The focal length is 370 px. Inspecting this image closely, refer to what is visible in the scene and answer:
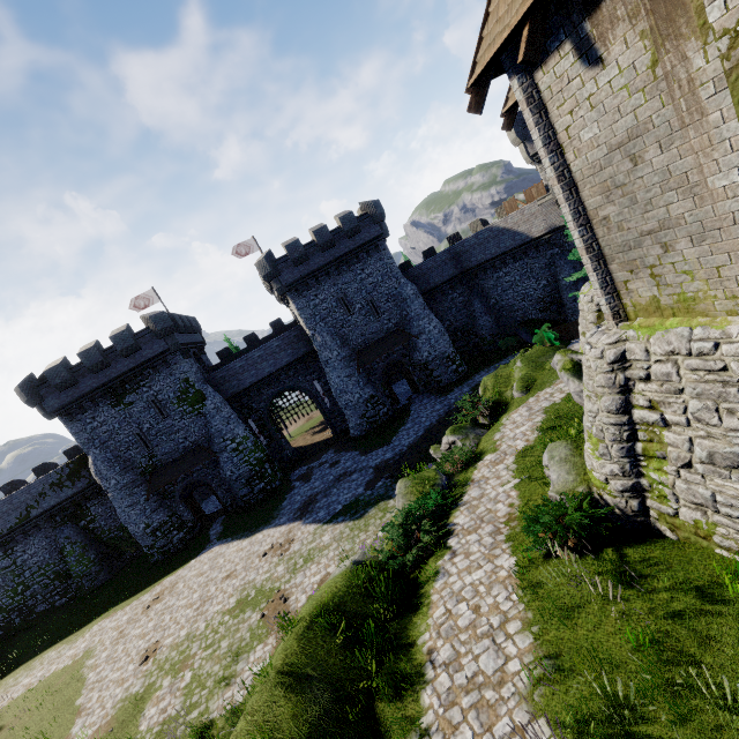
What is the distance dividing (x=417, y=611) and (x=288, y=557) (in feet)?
41.4

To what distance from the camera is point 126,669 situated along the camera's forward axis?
1833 centimetres

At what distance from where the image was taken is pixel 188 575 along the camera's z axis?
24.1 metres

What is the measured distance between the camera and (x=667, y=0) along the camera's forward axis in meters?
4.61

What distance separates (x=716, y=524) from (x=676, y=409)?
2314mm

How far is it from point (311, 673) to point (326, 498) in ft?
53.8

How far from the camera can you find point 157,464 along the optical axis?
3012 cm

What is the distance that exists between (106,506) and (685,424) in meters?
40.1

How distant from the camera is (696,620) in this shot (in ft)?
20.5

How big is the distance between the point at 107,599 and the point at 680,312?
3740 centimetres

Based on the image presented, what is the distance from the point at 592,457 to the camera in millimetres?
8875

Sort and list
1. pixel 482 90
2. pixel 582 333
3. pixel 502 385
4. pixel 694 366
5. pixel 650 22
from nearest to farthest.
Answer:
pixel 650 22 < pixel 694 366 < pixel 482 90 < pixel 582 333 < pixel 502 385

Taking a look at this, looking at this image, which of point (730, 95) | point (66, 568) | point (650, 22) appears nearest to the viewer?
point (730, 95)

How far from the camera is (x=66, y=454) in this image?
34.7m

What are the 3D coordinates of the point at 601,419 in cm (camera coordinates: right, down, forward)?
(517, 112, 826)

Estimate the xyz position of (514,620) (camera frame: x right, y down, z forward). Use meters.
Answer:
(3.05, 5.29, 7.79)

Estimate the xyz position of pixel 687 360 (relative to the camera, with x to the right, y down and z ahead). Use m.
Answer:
(5.47, -0.15, 6.35)

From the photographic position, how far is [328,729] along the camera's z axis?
719 cm

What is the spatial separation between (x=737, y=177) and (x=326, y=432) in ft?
123

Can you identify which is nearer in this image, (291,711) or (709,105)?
(709,105)

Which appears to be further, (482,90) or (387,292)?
(387,292)

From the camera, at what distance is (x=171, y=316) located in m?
30.9

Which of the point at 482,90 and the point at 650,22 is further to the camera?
the point at 482,90
